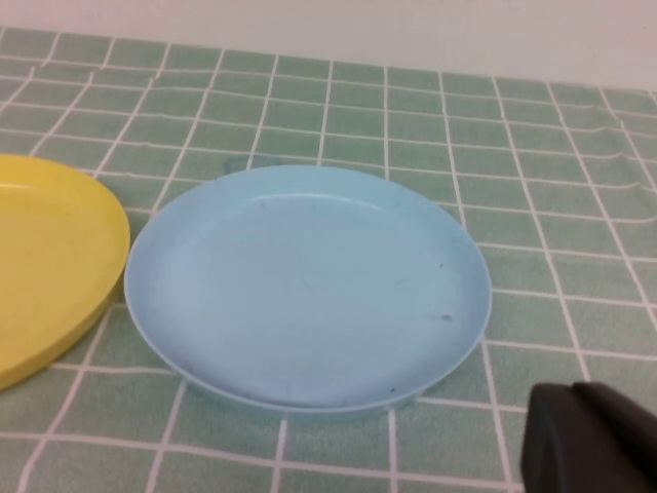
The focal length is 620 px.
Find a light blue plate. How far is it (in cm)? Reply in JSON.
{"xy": [306, 282], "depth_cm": 34.4}
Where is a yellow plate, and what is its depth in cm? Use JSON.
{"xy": [51, 262], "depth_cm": 34.6}
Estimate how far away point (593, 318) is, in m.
0.35
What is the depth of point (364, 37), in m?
0.58
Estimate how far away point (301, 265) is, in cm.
35.4
